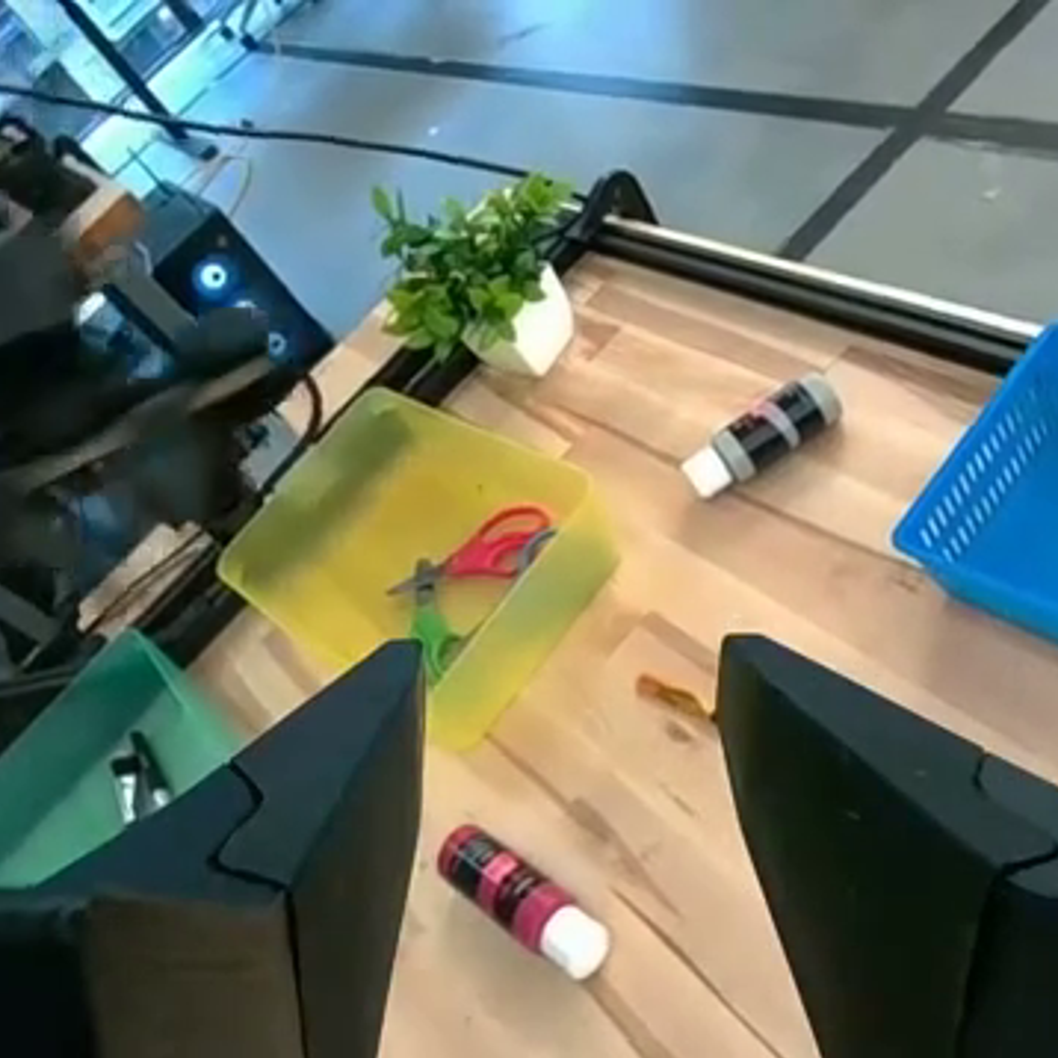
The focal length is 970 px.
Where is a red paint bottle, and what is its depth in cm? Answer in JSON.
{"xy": [489, 873], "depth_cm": 49.2}
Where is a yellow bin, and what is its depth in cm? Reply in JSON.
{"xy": [409, 474], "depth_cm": 76.5}
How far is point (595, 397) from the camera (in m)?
0.71
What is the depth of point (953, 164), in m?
1.85
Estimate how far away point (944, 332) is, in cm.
57.2
